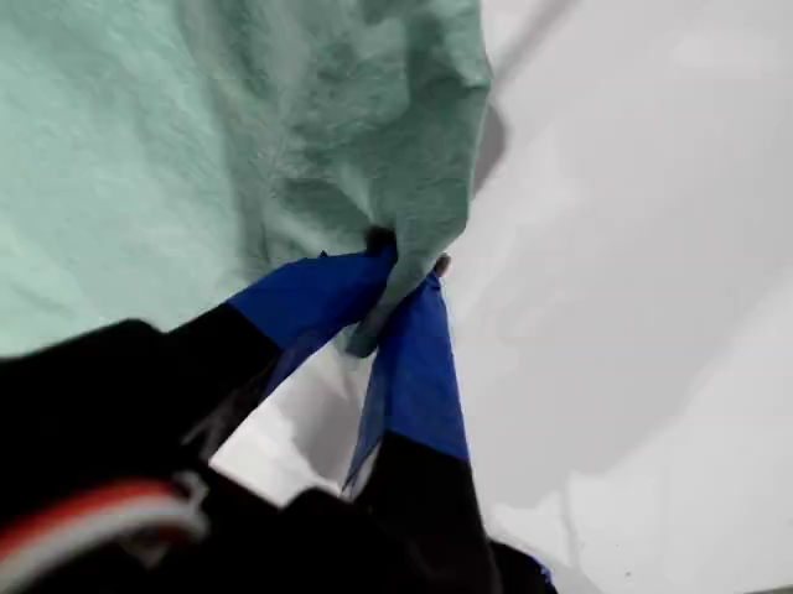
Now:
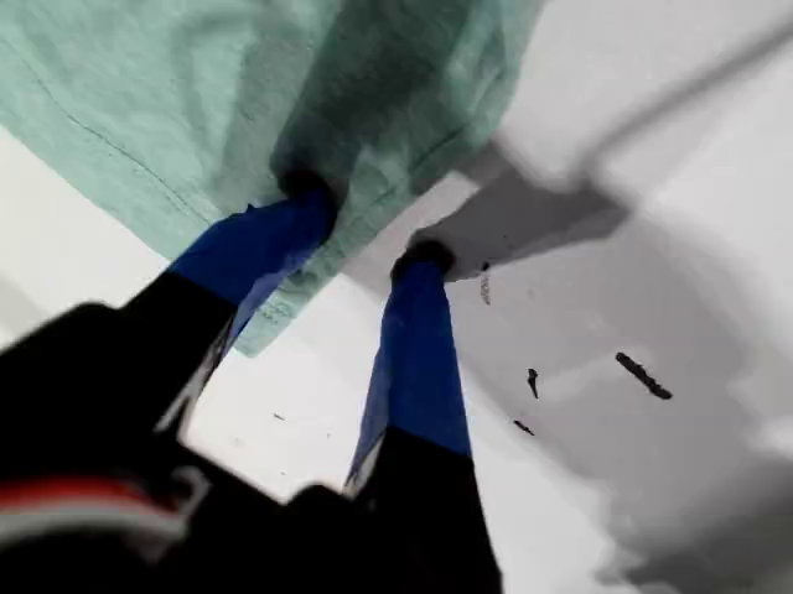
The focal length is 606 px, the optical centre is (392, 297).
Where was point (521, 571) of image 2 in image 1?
[246, 447]
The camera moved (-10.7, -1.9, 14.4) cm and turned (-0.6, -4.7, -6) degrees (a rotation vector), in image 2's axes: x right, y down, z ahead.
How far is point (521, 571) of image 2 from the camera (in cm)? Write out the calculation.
In image 1: (246, 447)
Lens distortion: small
Without the rotation = (246, 447) rotated by (0.6, 4.7, 6) degrees = (284, 425)
Parallax in x = 284 - 521 = -237 px
Pixels from centre = 284 - 392 = -108 px
Depth = (focal length × move right - pixels from centre × move ahead) / parallax = (606 × (-10.7) - (-108) × 14.4) / (-237) = (-6484.2 - (-1555.2)) / (-237) = -4929 / (-237) = 20.8 cm
